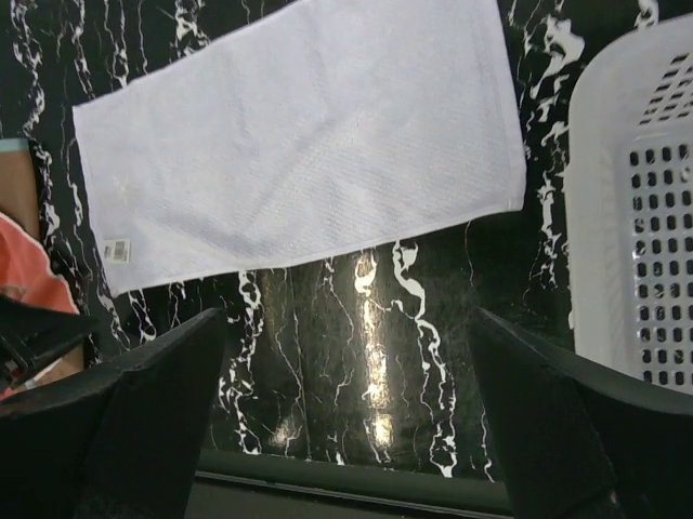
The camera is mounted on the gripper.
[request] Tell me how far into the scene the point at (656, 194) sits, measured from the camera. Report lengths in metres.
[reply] Approx. 0.293 metres.
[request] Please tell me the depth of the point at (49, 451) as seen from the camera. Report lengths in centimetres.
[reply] Approx. 6.3 centimetres.
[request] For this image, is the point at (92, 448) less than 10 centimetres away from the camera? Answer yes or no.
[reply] Yes.
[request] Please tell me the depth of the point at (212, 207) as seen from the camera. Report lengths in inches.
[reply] Approx. 17.4 inches.
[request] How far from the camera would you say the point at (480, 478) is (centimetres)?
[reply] Approx. 36.5 centimetres.
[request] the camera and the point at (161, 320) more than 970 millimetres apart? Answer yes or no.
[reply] No.
